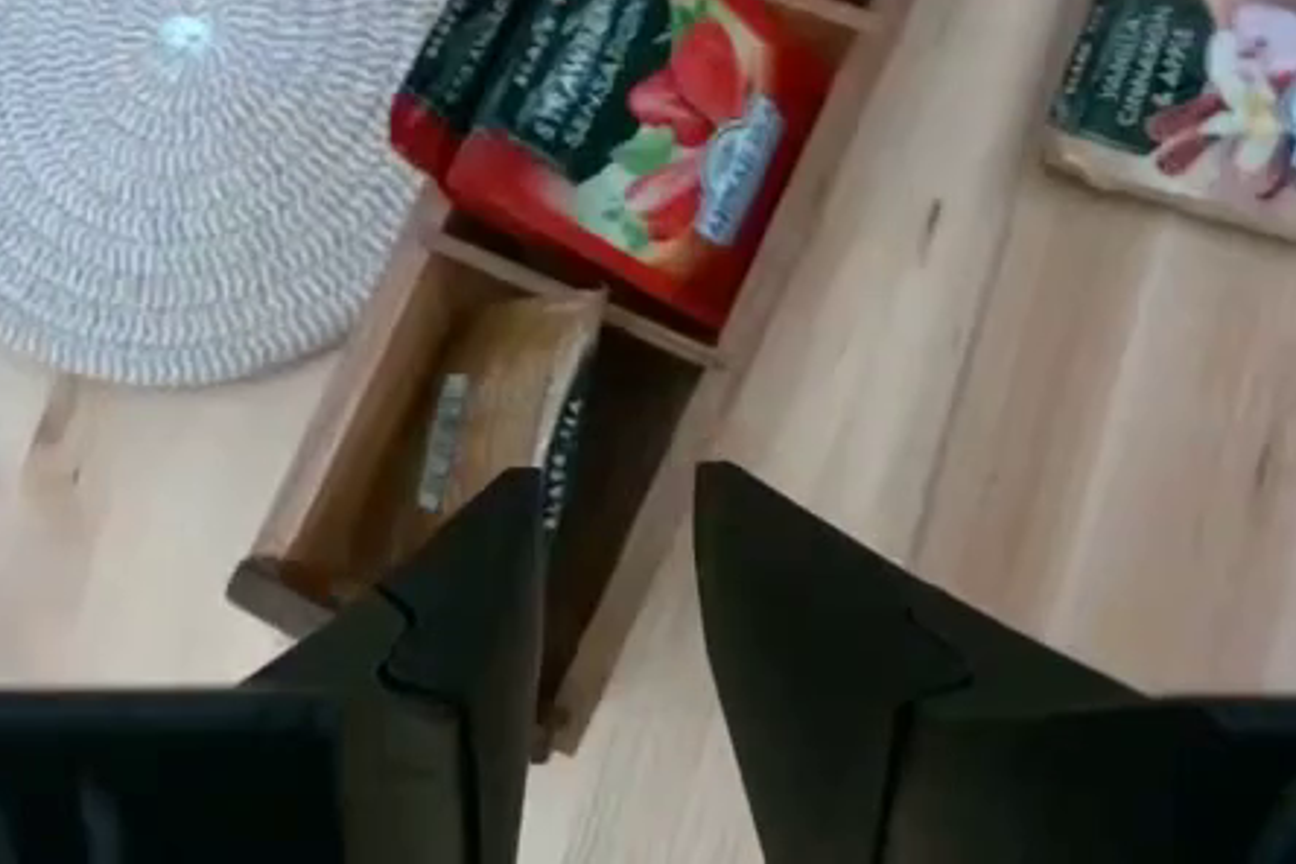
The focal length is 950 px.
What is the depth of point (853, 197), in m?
0.23
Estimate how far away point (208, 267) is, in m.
0.26
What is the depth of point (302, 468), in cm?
19.8
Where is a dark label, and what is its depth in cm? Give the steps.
Location: (1136, 62)
Opposite edges: (1079, 44), (1203, 87)
Span in pixels = √((1203 − 1079)² + (87 − 44)²) = 131 px
Physical span ≈ 2.9 cm
Distance from the camera = focal length × physical span ÷ span in pixels = 950 × 2.9 ÷ 131 = 21.0 cm
